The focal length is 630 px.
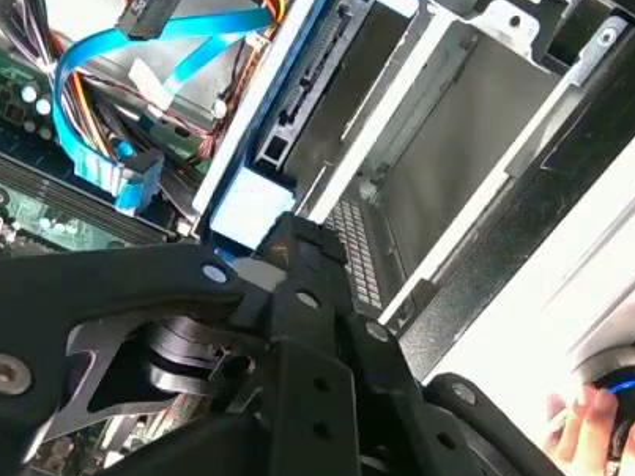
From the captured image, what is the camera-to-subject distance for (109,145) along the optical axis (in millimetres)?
304

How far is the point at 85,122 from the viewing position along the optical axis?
0.951ft

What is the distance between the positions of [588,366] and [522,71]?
10.50 inches

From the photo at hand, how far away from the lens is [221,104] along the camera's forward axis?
281 millimetres

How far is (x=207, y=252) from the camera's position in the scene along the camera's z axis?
0.12 meters

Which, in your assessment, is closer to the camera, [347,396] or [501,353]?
[347,396]

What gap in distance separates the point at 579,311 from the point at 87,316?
41.2cm

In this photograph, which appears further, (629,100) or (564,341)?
(564,341)

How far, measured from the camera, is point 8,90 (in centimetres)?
33.3

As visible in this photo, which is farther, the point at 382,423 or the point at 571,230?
the point at 571,230

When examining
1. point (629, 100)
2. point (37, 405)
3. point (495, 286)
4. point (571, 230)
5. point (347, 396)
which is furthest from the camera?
point (571, 230)

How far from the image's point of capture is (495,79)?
0.29 metres

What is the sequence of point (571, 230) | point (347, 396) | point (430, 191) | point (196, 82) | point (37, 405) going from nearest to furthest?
point (37, 405) < point (347, 396) < point (430, 191) < point (196, 82) < point (571, 230)

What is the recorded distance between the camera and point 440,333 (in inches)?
8.87

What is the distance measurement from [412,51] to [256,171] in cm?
6.2

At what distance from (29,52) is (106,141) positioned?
51 mm

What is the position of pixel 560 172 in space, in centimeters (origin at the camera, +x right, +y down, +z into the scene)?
(7.3, -1.9, 19.9)

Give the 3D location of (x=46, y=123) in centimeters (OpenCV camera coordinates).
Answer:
(-14.8, -6.3, 33.6)

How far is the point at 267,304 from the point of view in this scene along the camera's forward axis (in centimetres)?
12.1

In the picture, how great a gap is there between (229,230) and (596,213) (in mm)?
271

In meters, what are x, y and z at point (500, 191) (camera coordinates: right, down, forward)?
(0.058, -0.015, 0.209)

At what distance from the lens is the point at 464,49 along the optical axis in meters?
0.35

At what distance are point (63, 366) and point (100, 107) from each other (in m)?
0.24
